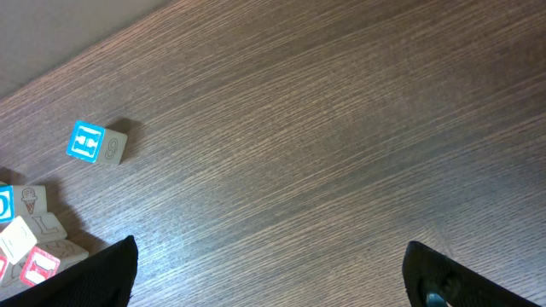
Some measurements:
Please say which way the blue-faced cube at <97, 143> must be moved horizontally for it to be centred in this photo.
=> Right.
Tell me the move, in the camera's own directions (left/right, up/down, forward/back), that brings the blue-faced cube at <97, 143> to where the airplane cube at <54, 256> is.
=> Left by 0.033 m, down by 0.092 m and back by 0.005 m.
